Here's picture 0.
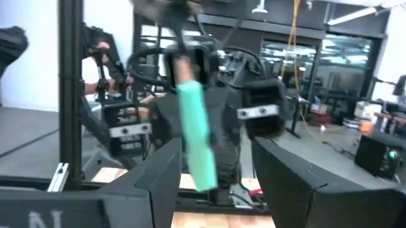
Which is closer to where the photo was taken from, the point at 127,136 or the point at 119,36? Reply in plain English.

In the comparison between the point at 127,136 and the point at 119,36, the closer to the camera is the point at 127,136.

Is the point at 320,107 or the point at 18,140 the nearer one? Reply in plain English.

Comparing the point at 320,107 and the point at 18,140, the smaller distance from the camera belongs to the point at 18,140.

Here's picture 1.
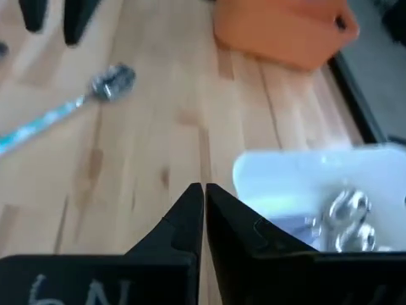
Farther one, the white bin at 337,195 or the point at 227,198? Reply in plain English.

Of the white bin at 337,195 and the point at 227,198, the more remote from the camera is the white bin at 337,195.

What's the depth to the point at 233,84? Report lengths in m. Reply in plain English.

The range from the camera to the point at 233,84 is 0.37 m.

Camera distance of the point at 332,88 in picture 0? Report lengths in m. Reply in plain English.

Looking through the camera, the point at 332,88 in picture 0 is about 4.87 m away.

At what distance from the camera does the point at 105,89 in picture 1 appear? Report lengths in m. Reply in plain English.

The point at 105,89 in picture 1 has a depth from the camera of 0.28 m.

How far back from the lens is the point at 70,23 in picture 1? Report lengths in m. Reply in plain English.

In camera coordinates, the point at 70,23 in picture 1 has a depth of 0.16 m.

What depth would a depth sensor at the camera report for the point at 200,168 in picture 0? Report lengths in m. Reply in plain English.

Along the camera's viewing axis, the point at 200,168 in picture 0 is 0.15 m out.

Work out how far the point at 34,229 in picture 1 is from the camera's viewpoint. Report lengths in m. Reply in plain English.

The distance from the camera to the point at 34,229 in picture 1 is 0.20 m.

